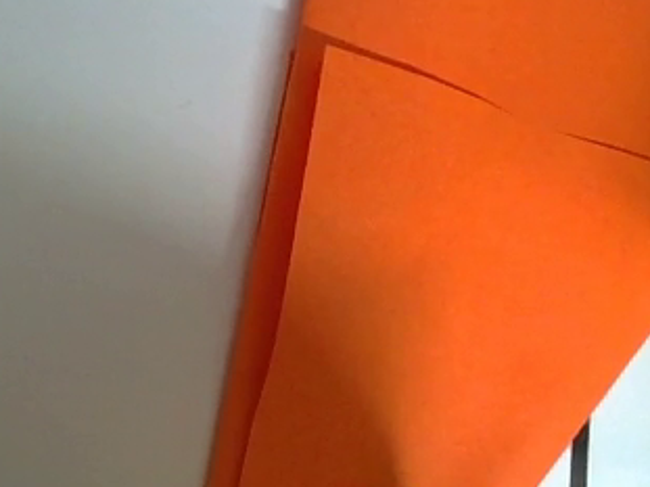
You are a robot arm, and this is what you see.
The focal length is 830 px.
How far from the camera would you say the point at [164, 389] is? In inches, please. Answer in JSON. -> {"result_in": 3.1}
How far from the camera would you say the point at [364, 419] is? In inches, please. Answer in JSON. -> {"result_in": 3.6}
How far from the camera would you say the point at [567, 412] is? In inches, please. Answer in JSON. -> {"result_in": 4.5}
